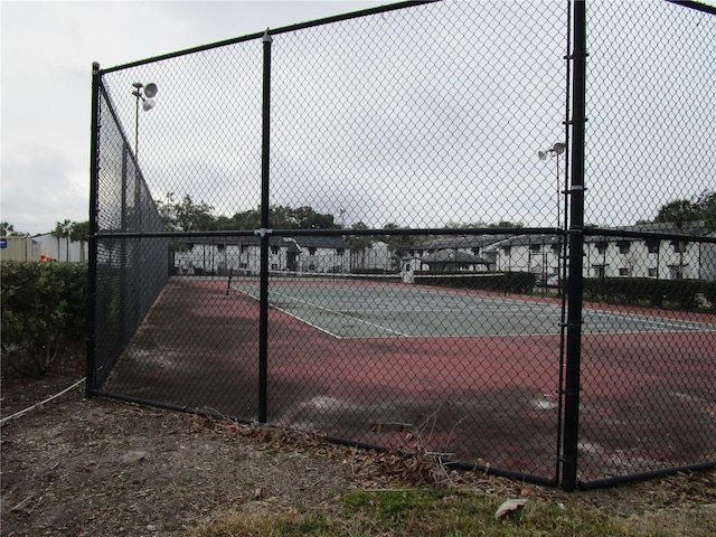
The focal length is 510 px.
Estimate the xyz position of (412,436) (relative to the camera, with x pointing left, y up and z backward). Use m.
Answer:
(-0.41, -1.27, -3.83)

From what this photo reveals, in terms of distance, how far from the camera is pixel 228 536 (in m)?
2.62

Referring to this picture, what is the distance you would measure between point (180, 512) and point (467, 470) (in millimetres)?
1886

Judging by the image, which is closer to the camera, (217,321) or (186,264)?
(186,264)

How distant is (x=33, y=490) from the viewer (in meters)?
3.17

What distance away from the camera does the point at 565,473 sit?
10.7ft

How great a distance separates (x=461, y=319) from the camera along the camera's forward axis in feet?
55.2

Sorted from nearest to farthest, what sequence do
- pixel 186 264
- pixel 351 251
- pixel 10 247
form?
pixel 351 251
pixel 186 264
pixel 10 247

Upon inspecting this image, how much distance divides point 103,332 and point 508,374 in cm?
543

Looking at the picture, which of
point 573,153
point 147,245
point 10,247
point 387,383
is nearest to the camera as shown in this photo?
point 573,153

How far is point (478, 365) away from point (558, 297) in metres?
4.71

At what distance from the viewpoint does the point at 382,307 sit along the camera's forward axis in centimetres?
2069

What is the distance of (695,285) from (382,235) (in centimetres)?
649

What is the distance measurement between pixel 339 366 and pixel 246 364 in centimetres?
140

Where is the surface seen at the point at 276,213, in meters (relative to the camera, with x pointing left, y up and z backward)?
(0.69, 0.47, -4.31)

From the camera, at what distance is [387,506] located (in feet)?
9.68

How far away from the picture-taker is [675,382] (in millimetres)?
7273

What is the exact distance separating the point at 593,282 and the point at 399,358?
4186mm

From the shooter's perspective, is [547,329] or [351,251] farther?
[547,329]

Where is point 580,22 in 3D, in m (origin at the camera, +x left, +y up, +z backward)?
(-1.40, 1.55, -3.20)

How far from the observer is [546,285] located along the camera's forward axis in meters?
4.13

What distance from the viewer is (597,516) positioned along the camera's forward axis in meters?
2.88

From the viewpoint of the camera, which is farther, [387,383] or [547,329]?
[547,329]
